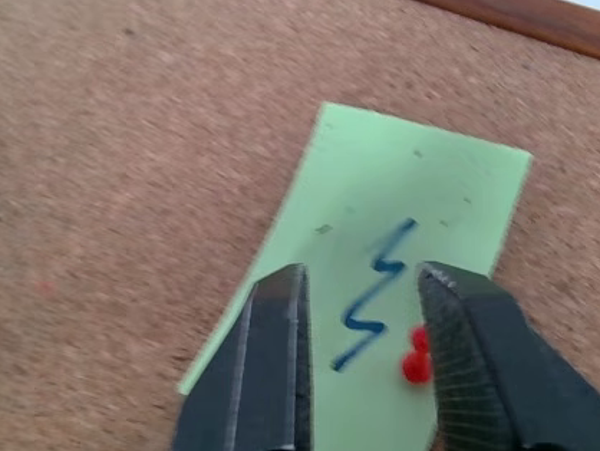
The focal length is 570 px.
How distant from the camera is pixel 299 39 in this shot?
0.183 m

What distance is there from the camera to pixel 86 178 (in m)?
0.157

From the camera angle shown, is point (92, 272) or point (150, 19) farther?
point (150, 19)

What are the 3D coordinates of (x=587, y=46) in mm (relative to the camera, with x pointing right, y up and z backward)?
(85, 53, -169)

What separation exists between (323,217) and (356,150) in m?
0.023

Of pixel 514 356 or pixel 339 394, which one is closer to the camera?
pixel 514 356

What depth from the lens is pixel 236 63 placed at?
179mm

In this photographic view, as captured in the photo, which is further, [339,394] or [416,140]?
[416,140]

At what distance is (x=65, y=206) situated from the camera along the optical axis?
153 mm

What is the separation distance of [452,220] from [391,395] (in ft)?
0.152

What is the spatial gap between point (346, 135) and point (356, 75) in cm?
2.6

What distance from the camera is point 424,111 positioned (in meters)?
0.161

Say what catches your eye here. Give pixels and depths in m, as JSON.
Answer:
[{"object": "green note", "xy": [368, 287], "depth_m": 0.129}, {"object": "red pin", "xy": [414, 355], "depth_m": 0.119}]

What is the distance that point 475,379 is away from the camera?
69mm

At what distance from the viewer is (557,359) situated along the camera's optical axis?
68 millimetres

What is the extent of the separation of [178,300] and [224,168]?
4.1cm

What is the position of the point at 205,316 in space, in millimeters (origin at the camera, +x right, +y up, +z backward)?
(-22, -21, -130)

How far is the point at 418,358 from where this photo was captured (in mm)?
118
